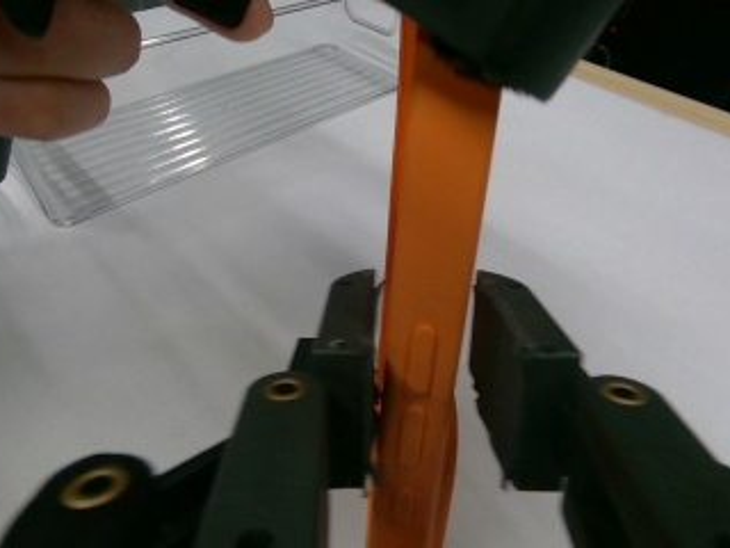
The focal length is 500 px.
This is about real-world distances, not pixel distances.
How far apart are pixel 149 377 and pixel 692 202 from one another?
0.293 meters

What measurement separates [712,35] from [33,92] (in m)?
1.464

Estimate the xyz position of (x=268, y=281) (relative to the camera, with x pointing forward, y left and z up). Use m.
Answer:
(0.222, 0.043, -0.004)

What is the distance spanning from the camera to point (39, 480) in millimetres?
158

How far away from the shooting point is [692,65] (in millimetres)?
1211

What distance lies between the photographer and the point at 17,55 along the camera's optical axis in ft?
0.373

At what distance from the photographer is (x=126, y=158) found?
0.932 ft

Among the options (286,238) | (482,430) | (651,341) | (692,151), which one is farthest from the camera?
(692,151)

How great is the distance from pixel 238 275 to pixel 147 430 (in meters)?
0.077

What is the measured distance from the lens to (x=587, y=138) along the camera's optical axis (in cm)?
32.4

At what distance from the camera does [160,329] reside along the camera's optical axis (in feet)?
0.660

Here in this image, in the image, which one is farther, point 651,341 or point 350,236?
point 350,236

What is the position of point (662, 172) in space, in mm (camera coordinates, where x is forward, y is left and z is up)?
(297, -182, 62)

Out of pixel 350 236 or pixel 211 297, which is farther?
pixel 350 236

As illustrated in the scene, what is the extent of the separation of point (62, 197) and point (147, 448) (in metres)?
0.156

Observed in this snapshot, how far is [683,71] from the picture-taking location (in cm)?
123.8

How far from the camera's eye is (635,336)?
0.676 feet
